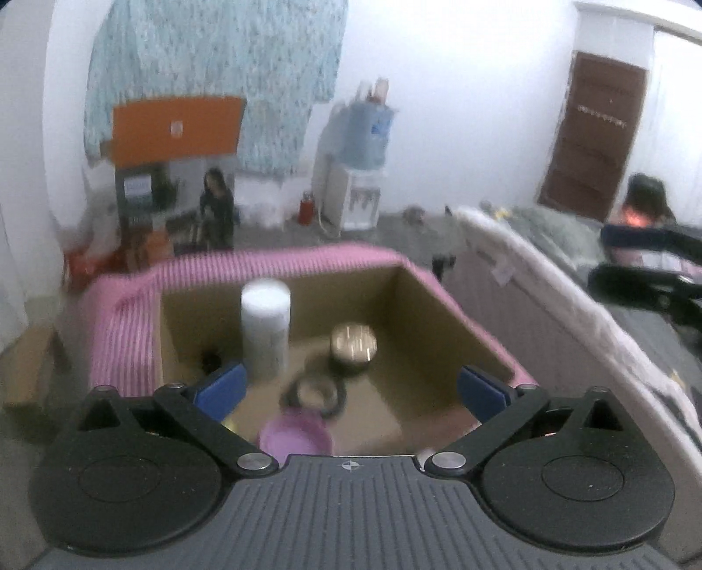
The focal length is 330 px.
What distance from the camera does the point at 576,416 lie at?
0.07 metres

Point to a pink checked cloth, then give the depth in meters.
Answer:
[118, 333], 0.359 meters

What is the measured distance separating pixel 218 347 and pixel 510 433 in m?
0.35

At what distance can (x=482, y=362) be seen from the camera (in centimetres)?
32.3

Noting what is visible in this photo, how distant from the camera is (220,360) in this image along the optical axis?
35.9cm

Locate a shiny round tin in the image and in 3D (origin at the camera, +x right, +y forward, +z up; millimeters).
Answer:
(353, 346), at (1, 380, -63)

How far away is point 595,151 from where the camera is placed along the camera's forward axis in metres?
2.10

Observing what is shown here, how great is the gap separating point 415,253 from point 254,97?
3.950ft

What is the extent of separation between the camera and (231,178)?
1.05 metres

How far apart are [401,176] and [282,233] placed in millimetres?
895

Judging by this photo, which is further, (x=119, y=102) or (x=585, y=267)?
(x=119, y=102)

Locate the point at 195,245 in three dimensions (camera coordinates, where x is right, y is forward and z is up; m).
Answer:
(-0.575, 1.106, 0.172)

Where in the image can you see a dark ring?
[315,391]

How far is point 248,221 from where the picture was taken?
5.573 ft

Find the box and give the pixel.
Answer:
[438,316]

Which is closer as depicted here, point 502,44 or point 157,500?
point 157,500

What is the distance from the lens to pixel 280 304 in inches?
12.49

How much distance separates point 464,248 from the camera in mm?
865

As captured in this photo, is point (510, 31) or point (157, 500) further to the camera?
point (510, 31)

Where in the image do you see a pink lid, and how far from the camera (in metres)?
[292, 437], 0.301 metres

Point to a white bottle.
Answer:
(265, 329)

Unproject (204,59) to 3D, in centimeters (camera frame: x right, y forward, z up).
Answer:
(-71.6, 117.6, 112.2)

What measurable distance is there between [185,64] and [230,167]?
2.554 ft
